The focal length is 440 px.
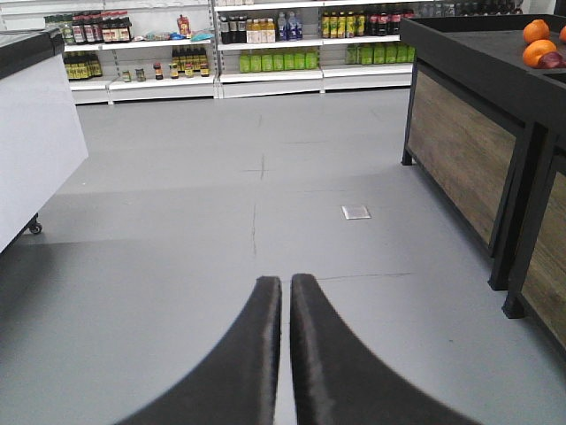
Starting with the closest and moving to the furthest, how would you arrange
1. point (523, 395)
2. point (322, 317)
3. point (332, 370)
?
1. point (332, 370)
2. point (322, 317)
3. point (523, 395)

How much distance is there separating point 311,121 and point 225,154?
31.89 inches

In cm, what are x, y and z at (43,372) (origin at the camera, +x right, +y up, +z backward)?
(-70.2, -51.5, -131.3)

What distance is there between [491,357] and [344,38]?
3167mm

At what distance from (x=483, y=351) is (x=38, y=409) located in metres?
1.26

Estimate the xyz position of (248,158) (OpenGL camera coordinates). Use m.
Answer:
(-0.201, 0.244, -2.688)

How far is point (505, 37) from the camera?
78.51 inches

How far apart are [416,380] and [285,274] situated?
61.2 centimetres

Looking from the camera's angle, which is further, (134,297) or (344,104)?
(344,104)

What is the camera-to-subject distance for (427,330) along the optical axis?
1.39 m

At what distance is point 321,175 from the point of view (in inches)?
95.53

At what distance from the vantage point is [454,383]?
3.981 feet

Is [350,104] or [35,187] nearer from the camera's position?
[35,187]

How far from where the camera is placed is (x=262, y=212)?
2092 millimetres

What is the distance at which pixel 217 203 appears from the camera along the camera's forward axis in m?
2.20

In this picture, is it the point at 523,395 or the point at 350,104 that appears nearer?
the point at 523,395

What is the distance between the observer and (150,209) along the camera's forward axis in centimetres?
217.3

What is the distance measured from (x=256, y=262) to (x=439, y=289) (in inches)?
27.21

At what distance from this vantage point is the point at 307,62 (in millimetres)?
4026

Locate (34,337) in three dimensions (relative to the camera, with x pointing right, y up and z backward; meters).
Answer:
(-0.798, -0.452, -1.439)

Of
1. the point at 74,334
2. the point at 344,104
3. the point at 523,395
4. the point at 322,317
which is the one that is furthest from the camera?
the point at 344,104

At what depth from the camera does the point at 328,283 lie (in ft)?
5.29

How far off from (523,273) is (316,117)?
2277mm
